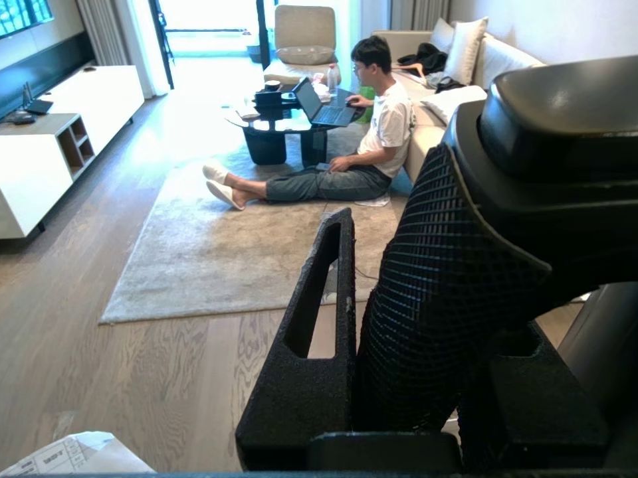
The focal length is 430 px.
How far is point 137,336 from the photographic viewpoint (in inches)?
71.66

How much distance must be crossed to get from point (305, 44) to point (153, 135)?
1.438 m

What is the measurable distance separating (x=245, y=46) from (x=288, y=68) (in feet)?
4.563

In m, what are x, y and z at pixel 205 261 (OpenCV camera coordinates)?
(-0.560, 0.111, 2.185)

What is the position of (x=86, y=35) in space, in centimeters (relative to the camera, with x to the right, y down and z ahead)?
(-190.0, -167.7, 368.2)

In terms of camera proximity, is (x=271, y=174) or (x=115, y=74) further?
(x=115, y=74)

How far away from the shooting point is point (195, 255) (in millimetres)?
2230

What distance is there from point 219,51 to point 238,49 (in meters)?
0.200

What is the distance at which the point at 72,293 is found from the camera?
6.779ft

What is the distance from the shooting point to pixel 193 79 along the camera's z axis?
456.3 cm

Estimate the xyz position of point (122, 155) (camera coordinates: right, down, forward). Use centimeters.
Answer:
(-141.2, -60.9, 321.7)

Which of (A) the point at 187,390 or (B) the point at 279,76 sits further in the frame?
(B) the point at 279,76

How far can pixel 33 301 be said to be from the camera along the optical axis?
2.036m

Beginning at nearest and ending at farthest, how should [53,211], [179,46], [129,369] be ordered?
[129,369] → [53,211] → [179,46]

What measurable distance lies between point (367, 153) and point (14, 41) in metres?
2.440

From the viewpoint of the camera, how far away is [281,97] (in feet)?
8.462

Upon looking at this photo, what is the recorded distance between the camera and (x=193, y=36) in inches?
177.52

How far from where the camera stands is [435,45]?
3.225 metres

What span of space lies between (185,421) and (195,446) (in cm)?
10.9

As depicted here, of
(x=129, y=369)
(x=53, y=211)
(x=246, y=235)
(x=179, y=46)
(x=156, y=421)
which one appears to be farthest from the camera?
(x=179, y=46)

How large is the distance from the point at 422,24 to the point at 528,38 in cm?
123.9

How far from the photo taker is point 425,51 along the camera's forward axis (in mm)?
3158

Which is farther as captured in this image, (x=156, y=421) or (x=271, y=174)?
(x=271, y=174)
